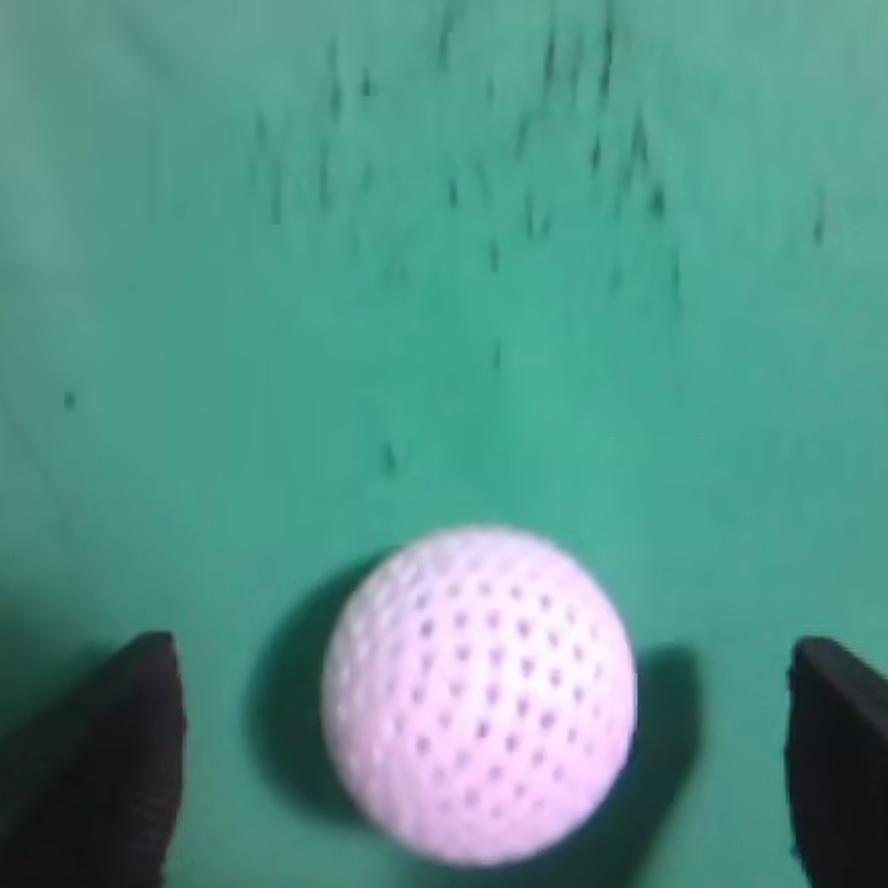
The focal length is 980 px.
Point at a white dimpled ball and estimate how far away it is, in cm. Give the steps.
Pixel: (478, 692)
Endpoints: (479, 528), (479, 864)
Apparent size = 864 − 528 = 336 px
Physical size ≈ 4.2 cm
Distance from the camera = focal length × physical size ÷ apparent size = 980 × 4.2 ÷ 336 = 12.2 cm
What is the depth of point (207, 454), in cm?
14.7
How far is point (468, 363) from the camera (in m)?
0.141
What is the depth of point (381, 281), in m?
0.140
